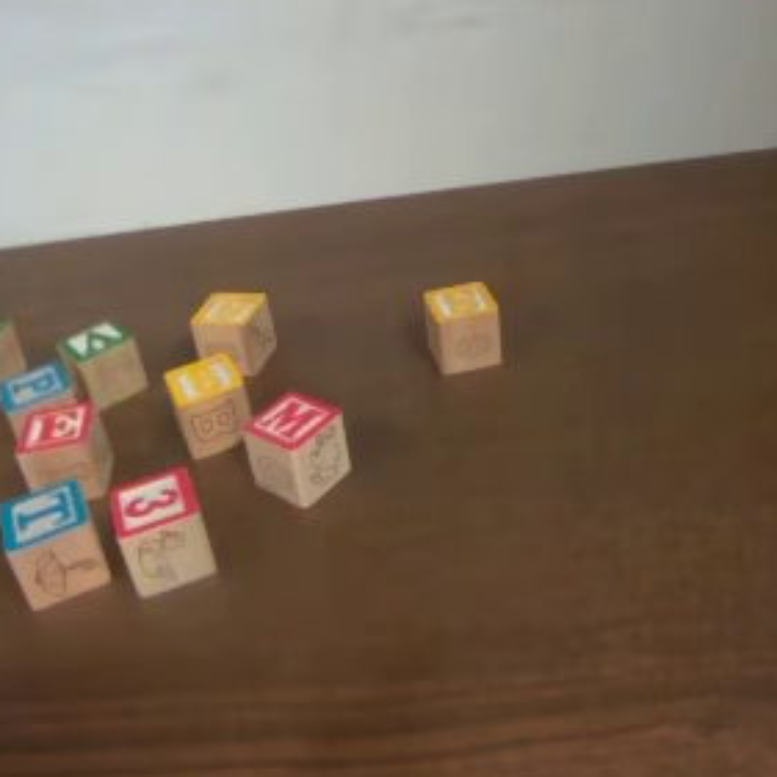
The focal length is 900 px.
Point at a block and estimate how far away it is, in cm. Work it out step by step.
Position in the image: (51, 546)
Endpoints: (33, 495), (72, 595)
Apparent span = √((72 − 33)² + (595 − 495)²) = 107 px
Real span ≈ 4.0 cm
Distance = focal length × real span ÷ apparent span = 900 × 4.0 ÷ 107 = 33.6 cm
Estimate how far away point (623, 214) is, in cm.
55.9
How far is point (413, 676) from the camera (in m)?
0.287
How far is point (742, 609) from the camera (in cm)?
29.3
